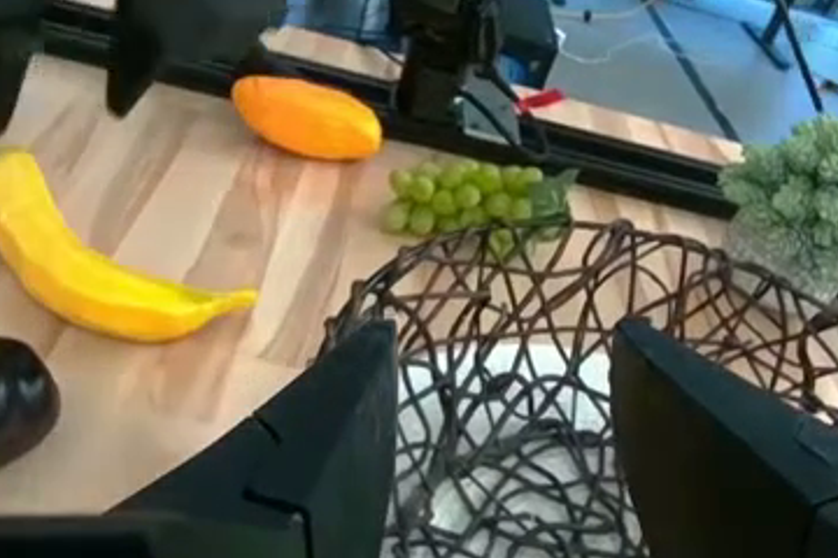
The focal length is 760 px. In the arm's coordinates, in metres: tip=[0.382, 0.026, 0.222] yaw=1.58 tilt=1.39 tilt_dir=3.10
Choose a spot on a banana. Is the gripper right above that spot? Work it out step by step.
Banana: pixel (131, 305)
Where the gripper would land: below the image
Error right in the image ≈ -0.124 m
Error up in the image ≈ 0.221 m
Image right, in the arm's axes = (cos(yaw), sin(yaw)) = (cos(1.58), sin(1.58)) = (-0.009, 1.000)
Image up, in the arm's axes = (-sin(yaw), cos(yaw)) = (-1.000, -0.009)
Move = error right × image right + error up × image up = -0.124 × (-0.009, 1.000) + 0.221 × (-1.000, -0.009) = (-0.220, -0.126) m
Target = tip + move = (0.382, 0.026) + (-0.220, -0.126) = (0.162, -0.100) m
Distance to move = √((-0.220)² + (-0.126)²) = 0.254 m
Lined up (within 0.02 m)? 0.254 ≥ 0.02, so no
